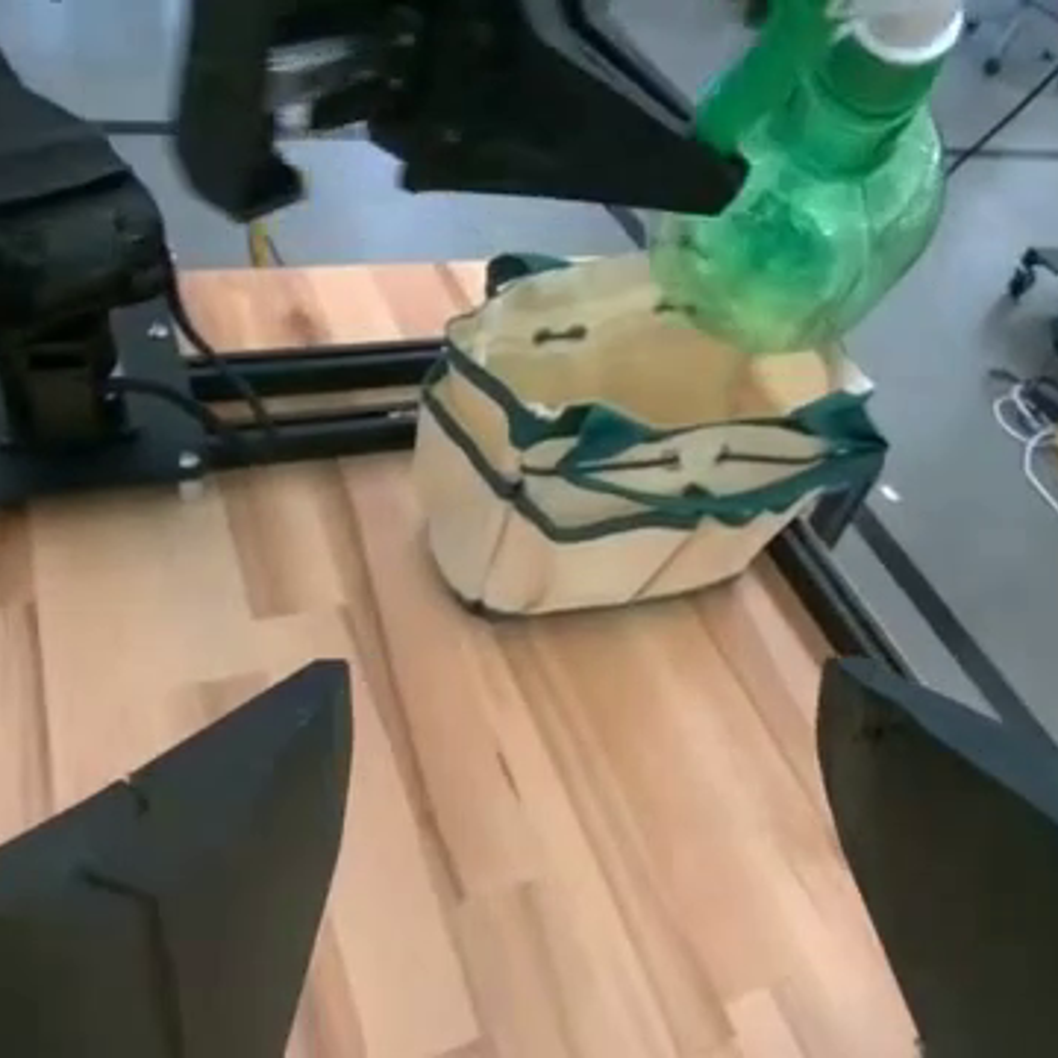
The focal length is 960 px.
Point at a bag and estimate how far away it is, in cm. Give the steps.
Location: (630, 451)
Opposite edges: (417, 438), (870, 428)
Size in the image = √((870 - 417)² + (438 - 428)²) = 453 px
True size ≈ 19.6 cm
Distance = focal length × true size / size in the image = 960 × 19.6 / 453 = 41.5 cm
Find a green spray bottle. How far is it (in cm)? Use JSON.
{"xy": [780, 268], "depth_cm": 27.1}
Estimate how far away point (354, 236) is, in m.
2.270
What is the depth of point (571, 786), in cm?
43.0
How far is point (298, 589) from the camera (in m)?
0.471
